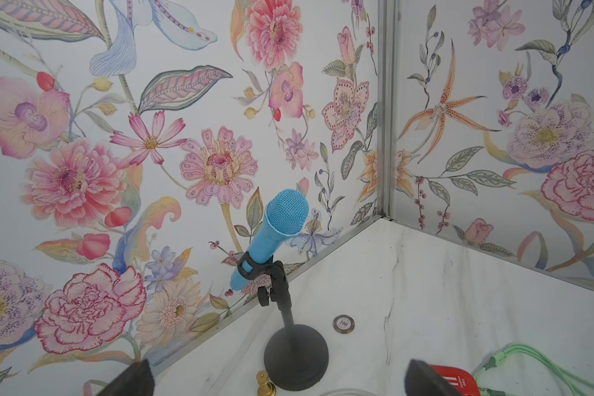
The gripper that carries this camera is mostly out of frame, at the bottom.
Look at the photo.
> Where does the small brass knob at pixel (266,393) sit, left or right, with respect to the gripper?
Measured against the claw, the small brass knob at pixel (266,393) lies left.
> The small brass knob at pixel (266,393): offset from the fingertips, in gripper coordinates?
The TCP reaches the small brass knob at pixel (266,393) after a tool-frame translation of 2.1 centimeters left, 31.0 centimeters down and 19.4 centimeters forward.
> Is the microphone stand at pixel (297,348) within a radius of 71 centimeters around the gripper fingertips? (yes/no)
Yes
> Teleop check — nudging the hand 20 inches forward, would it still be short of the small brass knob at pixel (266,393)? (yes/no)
No
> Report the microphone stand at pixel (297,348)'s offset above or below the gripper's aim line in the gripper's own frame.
The up/down offset of the microphone stand at pixel (297,348) from the tool axis, in the gripper's frame, is 29.0 centimeters down.
